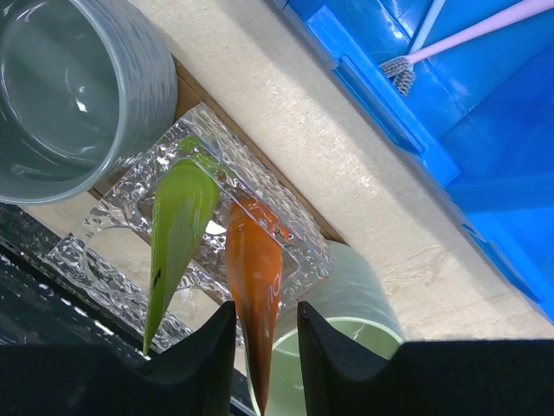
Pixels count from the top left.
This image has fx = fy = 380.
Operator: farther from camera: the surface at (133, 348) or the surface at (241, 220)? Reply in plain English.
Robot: Comparing the surface at (241, 220) and the surface at (133, 348), the more distant object is the surface at (133, 348).
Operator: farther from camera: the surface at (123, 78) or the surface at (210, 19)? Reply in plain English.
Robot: Comparing the surface at (210, 19) and the surface at (123, 78), the more distant object is the surface at (210, 19).
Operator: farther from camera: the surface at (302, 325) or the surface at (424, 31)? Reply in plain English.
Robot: Comparing the surface at (424, 31) and the surface at (302, 325), the more distant object is the surface at (424, 31).
